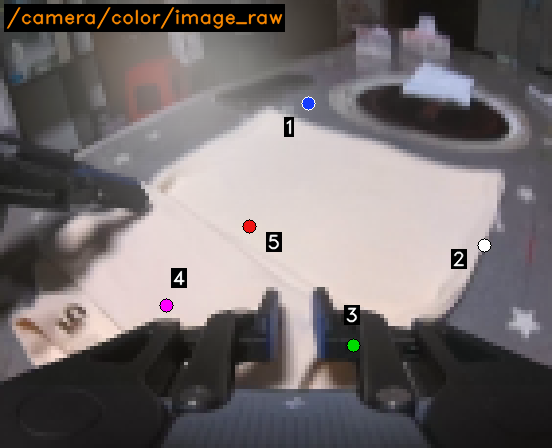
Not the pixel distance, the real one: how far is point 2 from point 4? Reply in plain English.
I'd say 8.6 inches.
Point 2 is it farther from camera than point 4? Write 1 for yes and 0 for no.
1
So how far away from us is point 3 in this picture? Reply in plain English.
Estimated at 3.7 inches.
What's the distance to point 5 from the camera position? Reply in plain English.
9.5 inches from the camera.
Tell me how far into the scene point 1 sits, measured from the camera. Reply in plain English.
It's 17.6 inches away.
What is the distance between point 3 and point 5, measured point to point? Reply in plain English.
Roughly 6.2 inches.
